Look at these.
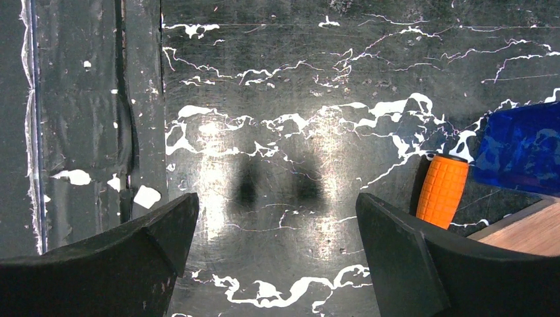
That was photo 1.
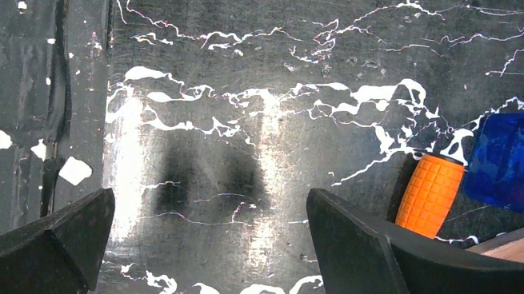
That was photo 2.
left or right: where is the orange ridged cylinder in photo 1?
Right.
